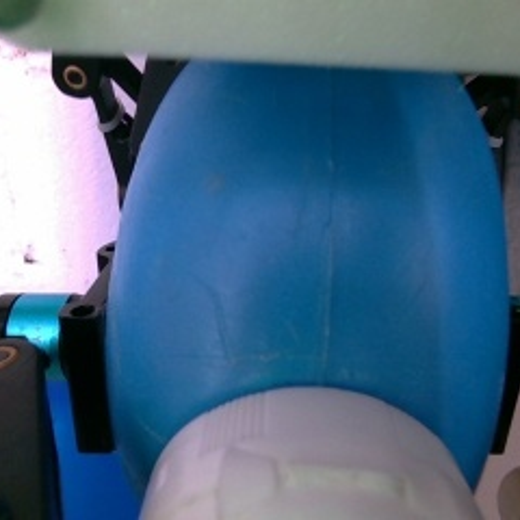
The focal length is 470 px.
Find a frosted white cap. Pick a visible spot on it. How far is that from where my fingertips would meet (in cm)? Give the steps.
Where the fingertips would meet: at (274, 291), depth ≈ 11.4 cm
Frosted white cap: at (308, 453), depth ≈ 5.3 cm
Ahead = object depth − fingertip depth = 5.3 − 11.4 = -6.1 cm
Right of the fingertips ≈ -0.1 cm
Down from the fingertips ≈ 1.4 cm
Straight-line distance = √(ahead² + right² + down²) = √((-6.1)² + (-0.1)² + 1.4²) = 6.3 cm
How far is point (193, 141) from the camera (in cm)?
6.7
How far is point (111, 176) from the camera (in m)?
0.282
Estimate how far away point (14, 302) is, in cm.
8.9
